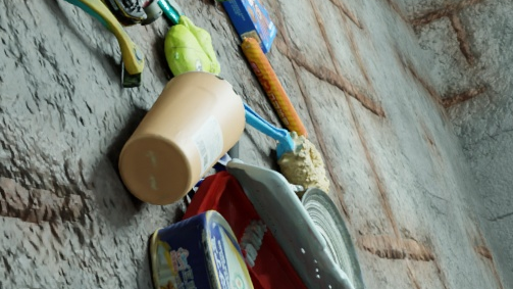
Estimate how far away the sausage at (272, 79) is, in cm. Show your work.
Edges: (246, 35), (299, 136)
Real size ≈ 14.0 cm
Size in pixels = √((299 − 246)² + (136 − 35)²) = 114 px
Focal length ≈ 940 px
Distance from the camera = focal length × real size ÷ size in pixels = 940 × 14.0 ÷ 114 = 115.4 cm
